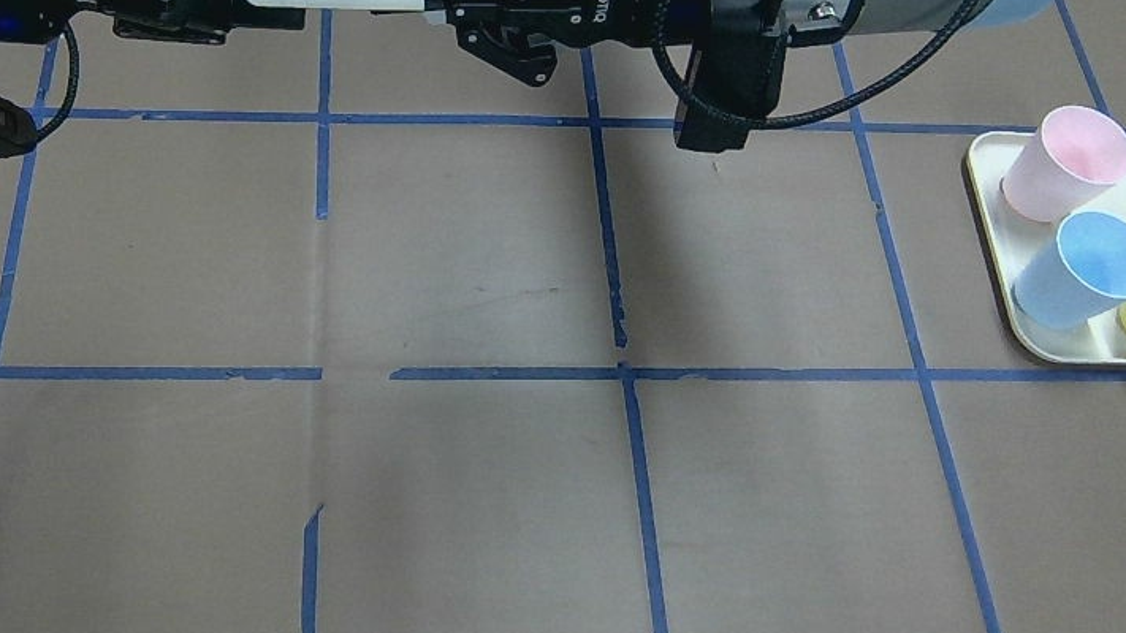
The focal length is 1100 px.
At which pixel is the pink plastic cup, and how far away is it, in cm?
(1076, 152), 93.4 cm
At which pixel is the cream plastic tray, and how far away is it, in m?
(1008, 236), 0.939 m
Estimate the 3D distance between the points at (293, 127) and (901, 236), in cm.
52.8
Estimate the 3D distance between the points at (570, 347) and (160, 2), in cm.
46.5
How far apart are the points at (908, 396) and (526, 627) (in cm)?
35.5
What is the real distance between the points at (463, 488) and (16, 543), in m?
0.319
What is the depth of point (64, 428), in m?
0.827
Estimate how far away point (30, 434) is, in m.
0.820
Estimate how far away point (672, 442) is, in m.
0.836
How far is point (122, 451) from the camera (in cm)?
81.6
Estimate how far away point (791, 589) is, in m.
0.789
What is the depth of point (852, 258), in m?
0.923
